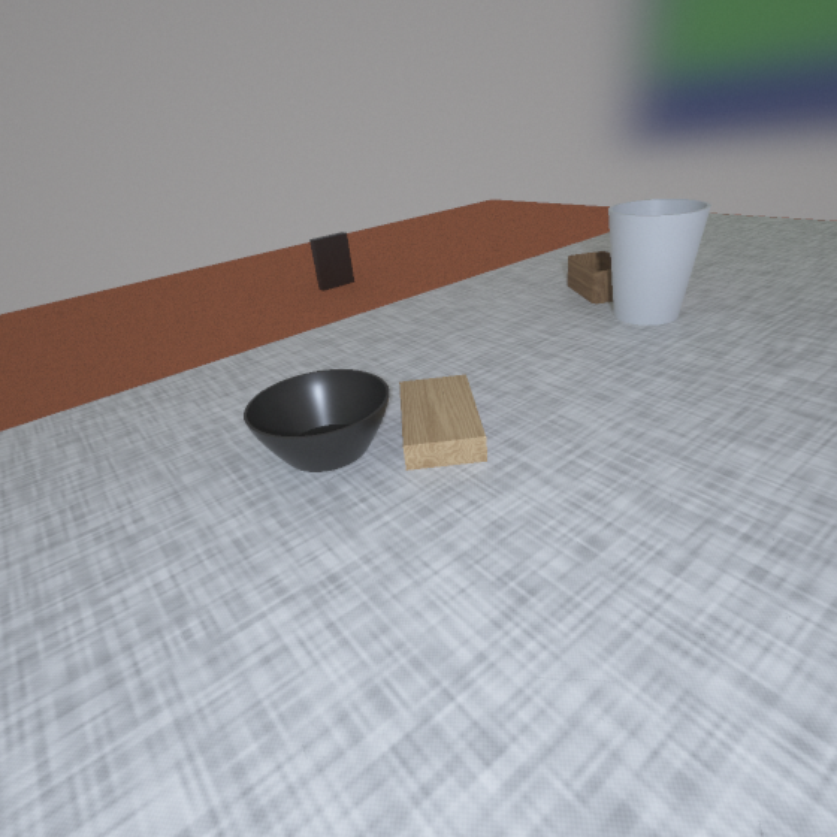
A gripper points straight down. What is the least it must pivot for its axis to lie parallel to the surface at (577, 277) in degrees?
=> 0 deg
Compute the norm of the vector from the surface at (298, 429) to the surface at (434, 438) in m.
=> 0.111 m
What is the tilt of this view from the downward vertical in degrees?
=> 60 deg
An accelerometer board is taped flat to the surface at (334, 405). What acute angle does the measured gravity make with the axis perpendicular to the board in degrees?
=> 60 deg
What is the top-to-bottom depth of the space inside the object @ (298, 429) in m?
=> 0.036 m
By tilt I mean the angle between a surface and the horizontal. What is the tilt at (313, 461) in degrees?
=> 60 deg
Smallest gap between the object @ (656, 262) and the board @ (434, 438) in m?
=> 0.202 m
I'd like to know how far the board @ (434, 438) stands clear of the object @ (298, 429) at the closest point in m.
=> 0.012 m
